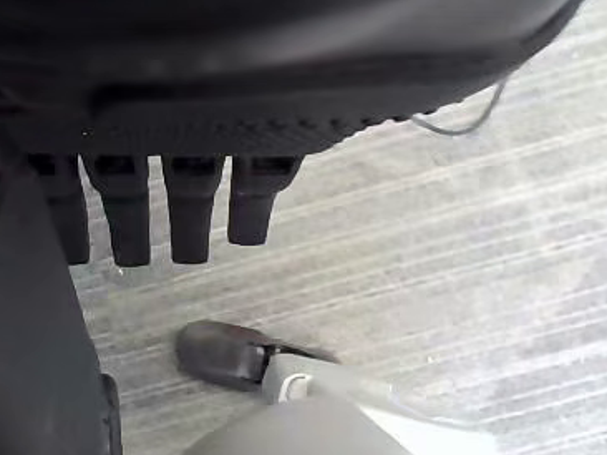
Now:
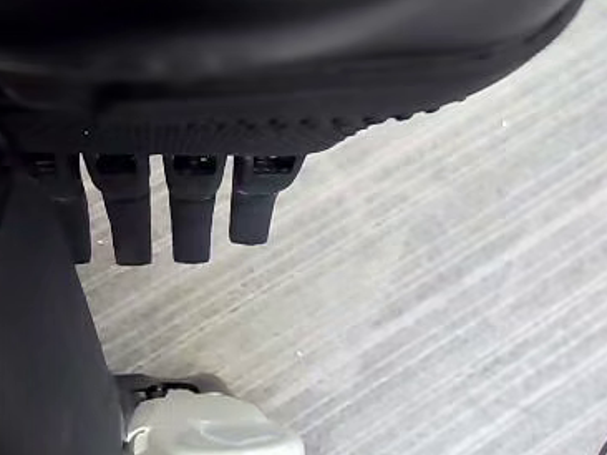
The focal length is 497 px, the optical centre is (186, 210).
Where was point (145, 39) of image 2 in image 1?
on the gripper
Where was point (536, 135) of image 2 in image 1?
out of view
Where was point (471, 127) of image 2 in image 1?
out of view
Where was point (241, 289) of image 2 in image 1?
[382, 276]
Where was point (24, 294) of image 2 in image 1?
on the gripper
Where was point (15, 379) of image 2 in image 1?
on the gripper
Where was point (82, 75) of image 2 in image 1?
on the gripper
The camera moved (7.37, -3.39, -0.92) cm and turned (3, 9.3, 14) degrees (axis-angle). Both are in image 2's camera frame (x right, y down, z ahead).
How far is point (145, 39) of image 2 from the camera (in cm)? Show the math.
Match in image 1: it moves with the camera, so can't triangulate
Depth ≈ 5.6 cm
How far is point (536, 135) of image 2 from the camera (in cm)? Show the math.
Match in image 1: out of view, so can't triangulate
Depth ≈ 58.9 cm
